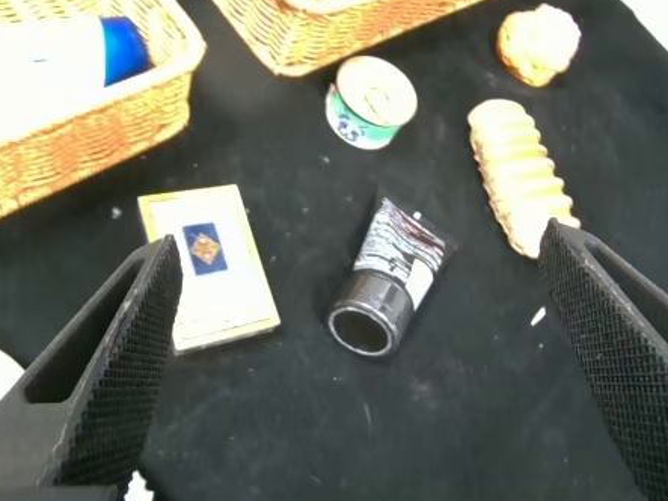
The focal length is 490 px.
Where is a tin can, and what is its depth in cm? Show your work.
Pixel: (371, 97)
Edges: (338, 135), (397, 68)
Span in pixels = √((397 - 338)² + (135 - 68)²) = 89 px
Physical span ≈ 7.2 cm
Depth = focal length × physical span / span in pixels = 490 × 7.2 / 89 = 39.6 cm
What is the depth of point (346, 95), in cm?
35.5
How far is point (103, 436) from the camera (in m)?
0.079
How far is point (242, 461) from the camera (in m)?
0.263
